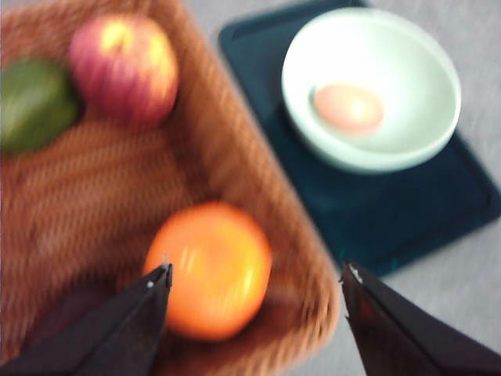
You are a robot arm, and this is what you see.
> Give the depth of the green fruit relative to the camera. I need it in m.
0.236 m
> width of the blurred egg? I need it in m.
0.064 m
> Guess how far the blurred egg is from the lens. I need it in m.
0.314 m
> Estimate the distance that separates the green fruit at (30, 106) and the basket at (228, 149). I need it in m.
0.132 m
> Find the depth of the basket. I need it in m.
0.254 m
